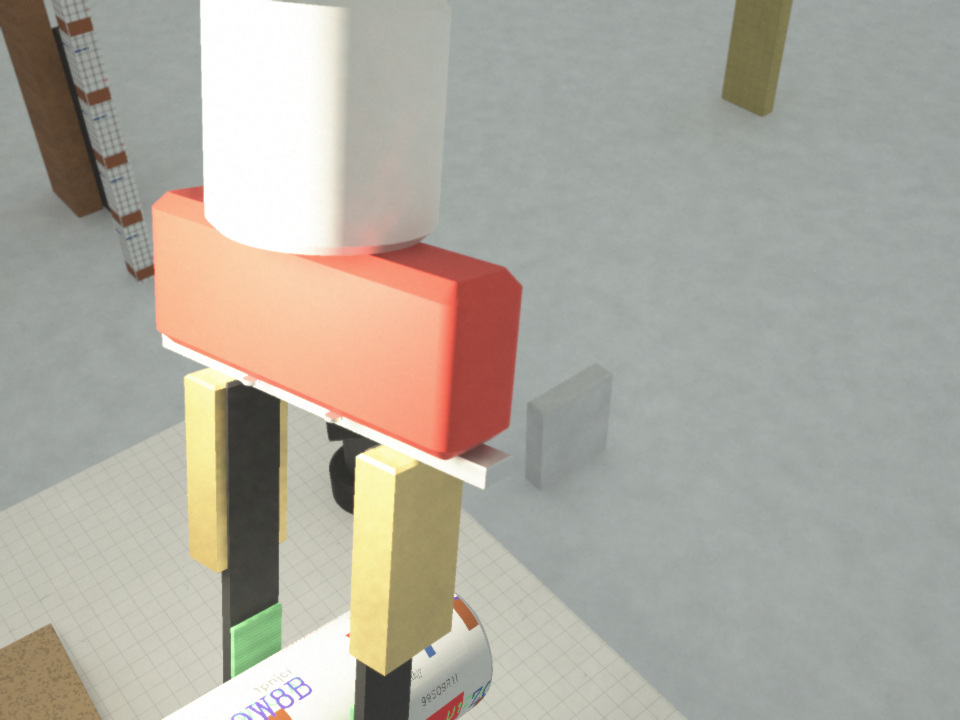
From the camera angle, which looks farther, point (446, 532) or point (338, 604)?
point (338, 604)

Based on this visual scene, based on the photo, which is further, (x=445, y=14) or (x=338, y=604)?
(x=338, y=604)

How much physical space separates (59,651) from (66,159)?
2.199m

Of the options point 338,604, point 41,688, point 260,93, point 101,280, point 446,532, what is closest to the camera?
point 260,93

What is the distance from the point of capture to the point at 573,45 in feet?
11.641

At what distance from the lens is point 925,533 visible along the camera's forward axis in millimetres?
1976

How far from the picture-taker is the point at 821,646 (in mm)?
1796

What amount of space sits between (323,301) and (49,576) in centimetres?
68.5

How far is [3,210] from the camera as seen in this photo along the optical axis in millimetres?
2835

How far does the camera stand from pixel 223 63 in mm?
253

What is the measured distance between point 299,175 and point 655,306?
2.286 meters

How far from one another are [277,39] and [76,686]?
0.611 m

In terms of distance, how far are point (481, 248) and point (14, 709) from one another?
2.053 m

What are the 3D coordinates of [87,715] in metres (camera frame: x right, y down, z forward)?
(-0.261, 0.237, 0.711)

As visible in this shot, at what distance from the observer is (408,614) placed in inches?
11.75

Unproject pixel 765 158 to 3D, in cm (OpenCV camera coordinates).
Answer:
(79.9, -56.4, 298.9)

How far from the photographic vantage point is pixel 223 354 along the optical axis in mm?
308

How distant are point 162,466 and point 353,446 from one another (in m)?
0.200

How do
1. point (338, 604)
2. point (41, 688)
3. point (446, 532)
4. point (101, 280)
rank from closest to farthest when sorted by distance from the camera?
point (446, 532), point (41, 688), point (338, 604), point (101, 280)

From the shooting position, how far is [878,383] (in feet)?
7.497

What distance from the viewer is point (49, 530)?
895 mm

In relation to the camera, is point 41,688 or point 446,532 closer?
point 446,532

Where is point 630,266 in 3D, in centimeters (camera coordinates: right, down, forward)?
(36.8, -22.9, 261.3)
